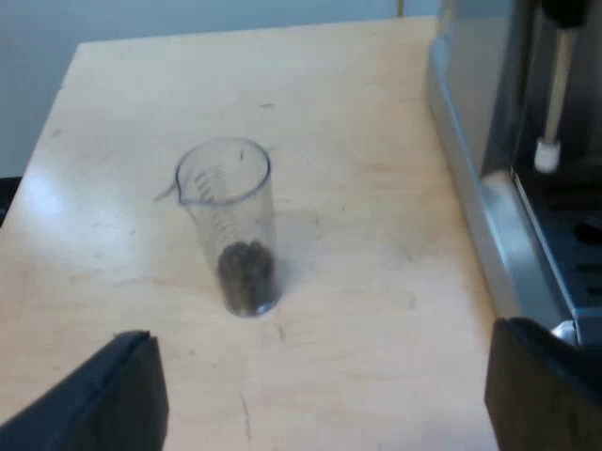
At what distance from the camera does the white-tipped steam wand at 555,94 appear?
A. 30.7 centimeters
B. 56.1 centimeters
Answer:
A
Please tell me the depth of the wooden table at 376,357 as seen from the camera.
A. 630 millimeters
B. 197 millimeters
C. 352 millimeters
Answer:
C
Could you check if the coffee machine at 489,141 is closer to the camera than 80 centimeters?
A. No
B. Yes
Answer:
B
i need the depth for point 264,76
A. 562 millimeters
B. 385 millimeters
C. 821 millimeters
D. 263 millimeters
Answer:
A
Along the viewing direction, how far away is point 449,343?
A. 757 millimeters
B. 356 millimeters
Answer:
B
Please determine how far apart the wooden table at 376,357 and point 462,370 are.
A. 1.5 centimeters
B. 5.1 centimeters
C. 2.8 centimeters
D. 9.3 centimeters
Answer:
B
